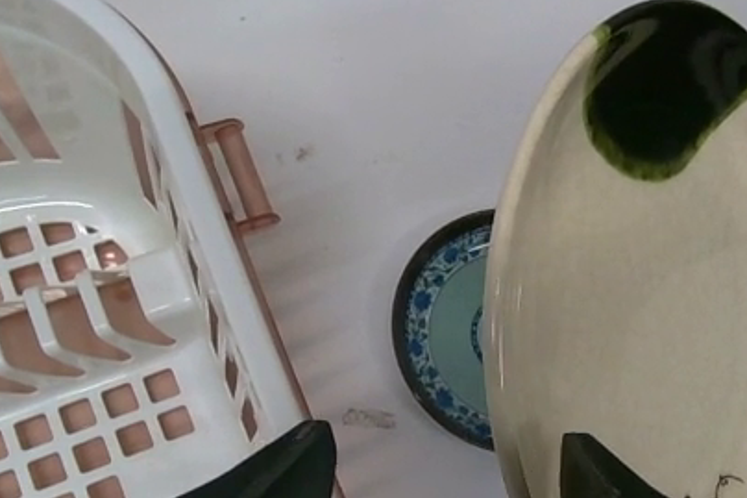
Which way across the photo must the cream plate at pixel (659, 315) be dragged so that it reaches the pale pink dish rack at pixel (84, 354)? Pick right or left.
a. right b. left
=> b
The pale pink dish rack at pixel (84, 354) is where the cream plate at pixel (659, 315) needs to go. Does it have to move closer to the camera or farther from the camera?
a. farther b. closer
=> a
